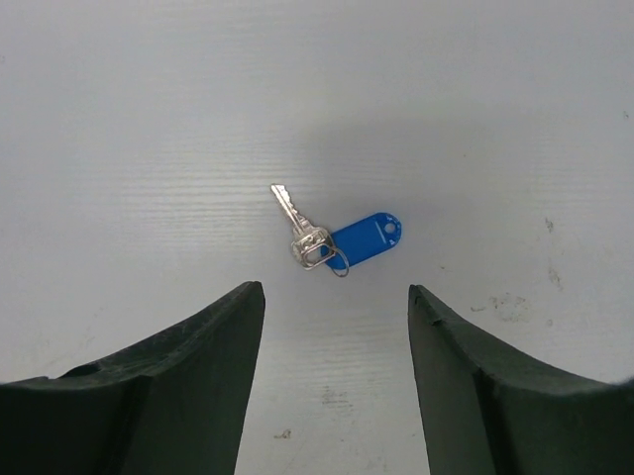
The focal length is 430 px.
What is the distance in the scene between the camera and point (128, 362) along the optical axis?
80mm

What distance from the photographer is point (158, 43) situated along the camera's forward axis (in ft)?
0.793

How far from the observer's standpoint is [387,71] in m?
0.240

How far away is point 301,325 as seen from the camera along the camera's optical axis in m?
0.257

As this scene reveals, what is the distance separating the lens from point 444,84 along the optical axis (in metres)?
0.240

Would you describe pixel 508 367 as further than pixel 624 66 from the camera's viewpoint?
No

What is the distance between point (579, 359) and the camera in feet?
0.839

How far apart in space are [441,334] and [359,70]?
0.187m

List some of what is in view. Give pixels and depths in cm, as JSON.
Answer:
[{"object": "blue-capped key", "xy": [369, 238], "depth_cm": 24.7}]

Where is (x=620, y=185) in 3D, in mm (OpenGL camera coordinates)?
(183, 31, -243)

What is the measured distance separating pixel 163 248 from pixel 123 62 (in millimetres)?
105

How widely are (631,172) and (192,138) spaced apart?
25.9 centimetres

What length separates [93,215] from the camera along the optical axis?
0.831 ft

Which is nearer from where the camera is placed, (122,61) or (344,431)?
(122,61)

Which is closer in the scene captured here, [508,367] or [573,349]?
[508,367]

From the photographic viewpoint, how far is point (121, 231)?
254 mm

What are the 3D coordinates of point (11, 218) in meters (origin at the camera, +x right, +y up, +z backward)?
(-0.172, 0.011, -0.254)

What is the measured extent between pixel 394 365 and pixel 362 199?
0.339 ft
